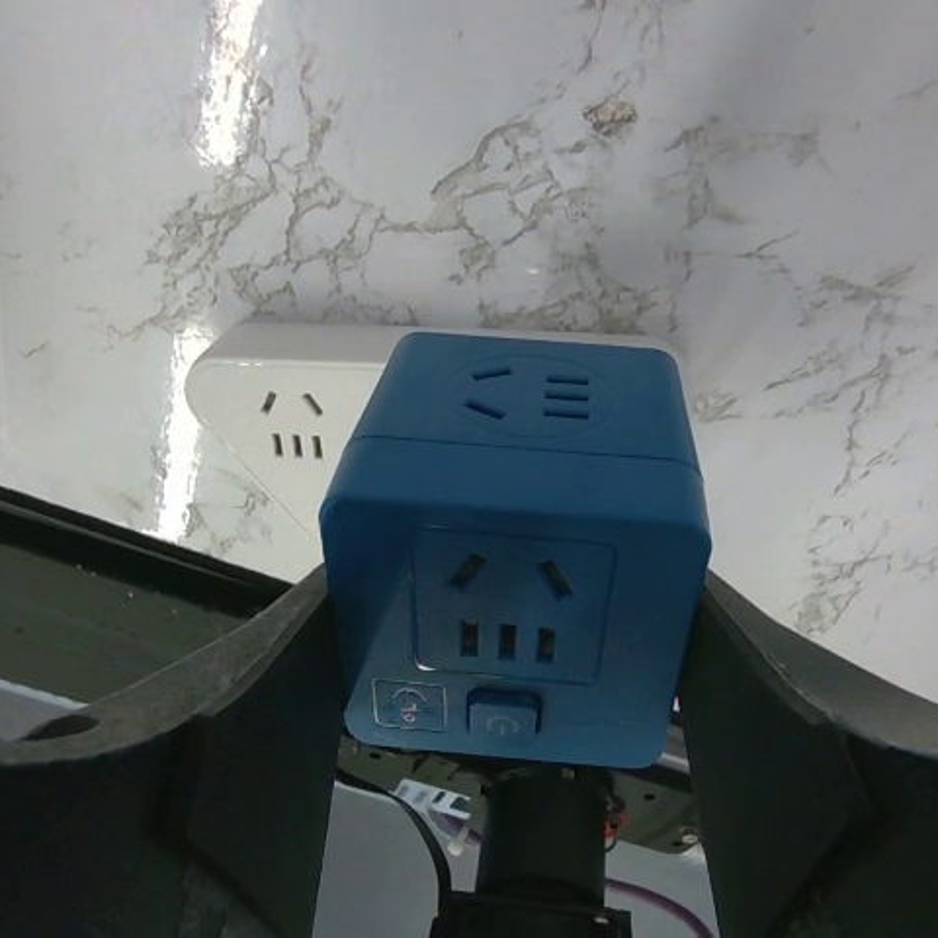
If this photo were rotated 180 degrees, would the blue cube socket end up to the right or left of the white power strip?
left
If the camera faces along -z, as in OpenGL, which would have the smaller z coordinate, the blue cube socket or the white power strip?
the white power strip
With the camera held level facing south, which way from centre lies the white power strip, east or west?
east
